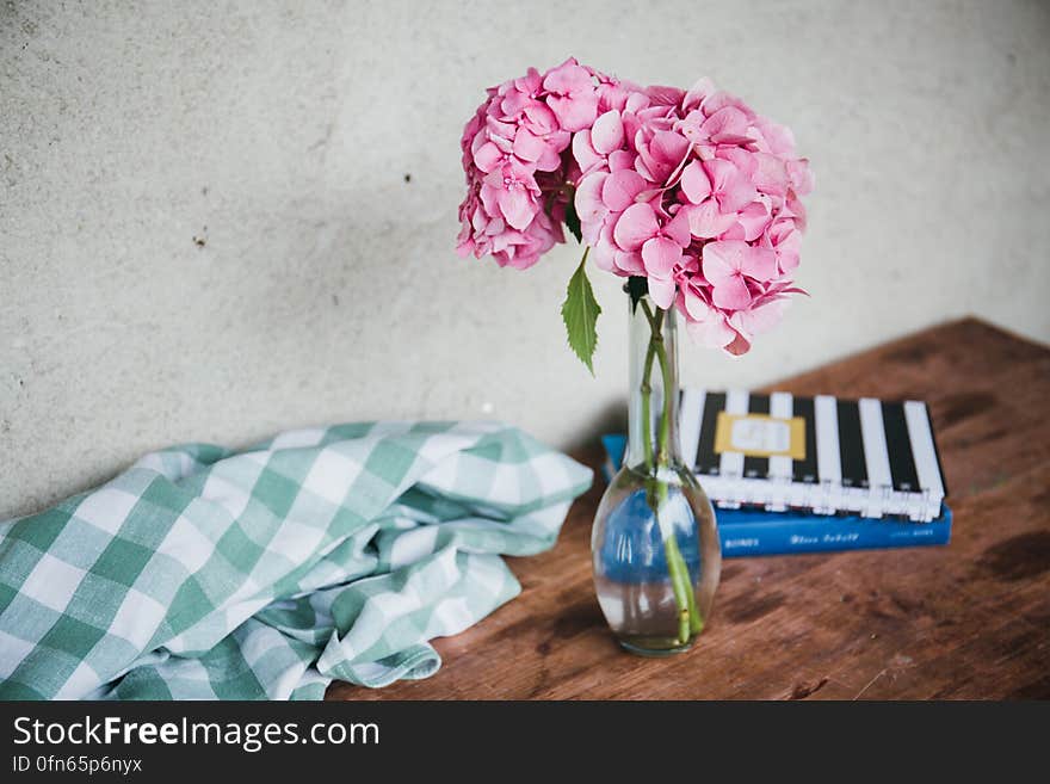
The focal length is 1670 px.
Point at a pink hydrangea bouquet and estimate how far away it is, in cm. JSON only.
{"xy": [669, 255], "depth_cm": 93.1}
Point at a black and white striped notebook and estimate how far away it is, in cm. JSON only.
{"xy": [814, 454], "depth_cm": 123.0}
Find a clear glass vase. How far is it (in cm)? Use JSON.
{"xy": [655, 511], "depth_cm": 105.9}
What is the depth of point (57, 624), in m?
1.023
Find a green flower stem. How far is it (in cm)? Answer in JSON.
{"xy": [659, 486], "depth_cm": 105.8}
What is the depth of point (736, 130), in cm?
92.9
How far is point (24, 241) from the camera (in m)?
1.057
